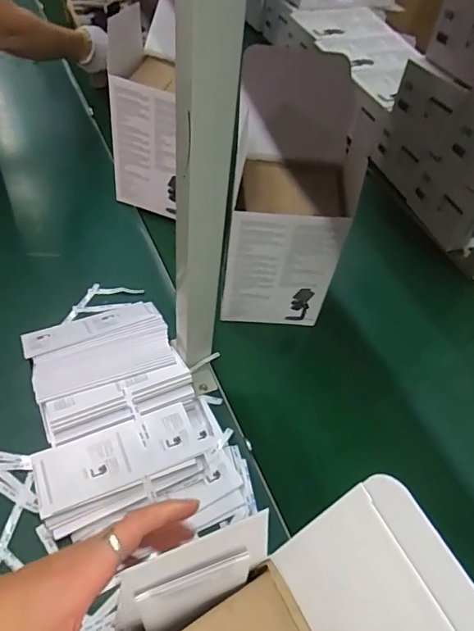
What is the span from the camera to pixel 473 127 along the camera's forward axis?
30.25 inches

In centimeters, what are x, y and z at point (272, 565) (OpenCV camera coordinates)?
(2.6, 18.0, 34.8)

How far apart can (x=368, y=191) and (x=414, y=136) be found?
128 mm

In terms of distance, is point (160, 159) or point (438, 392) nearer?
point (160, 159)

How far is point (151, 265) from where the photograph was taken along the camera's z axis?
36.90 inches

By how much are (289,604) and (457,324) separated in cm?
69.0

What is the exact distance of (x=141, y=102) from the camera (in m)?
0.721

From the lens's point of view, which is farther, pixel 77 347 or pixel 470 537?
pixel 470 537

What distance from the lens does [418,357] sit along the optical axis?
0.933 meters

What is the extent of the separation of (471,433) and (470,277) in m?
0.307

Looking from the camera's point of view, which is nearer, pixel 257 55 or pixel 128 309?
pixel 257 55

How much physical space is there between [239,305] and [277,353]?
0.776 ft

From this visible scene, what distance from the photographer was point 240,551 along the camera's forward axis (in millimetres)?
312

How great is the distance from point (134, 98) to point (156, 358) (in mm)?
392

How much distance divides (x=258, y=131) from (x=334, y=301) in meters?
0.365

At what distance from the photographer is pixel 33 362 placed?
2.090 ft

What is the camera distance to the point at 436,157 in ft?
2.817

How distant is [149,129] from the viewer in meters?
0.751

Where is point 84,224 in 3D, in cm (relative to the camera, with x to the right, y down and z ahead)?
(-28.5, -17.0, 90.0)

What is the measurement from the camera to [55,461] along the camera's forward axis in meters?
0.568

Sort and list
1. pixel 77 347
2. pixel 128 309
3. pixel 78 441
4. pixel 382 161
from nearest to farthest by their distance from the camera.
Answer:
pixel 78 441
pixel 77 347
pixel 128 309
pixel 382 161

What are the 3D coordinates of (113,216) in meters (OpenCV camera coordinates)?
(-0.228, -0.183, 0.893)

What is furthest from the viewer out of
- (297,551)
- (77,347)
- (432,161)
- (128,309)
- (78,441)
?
(432,161)
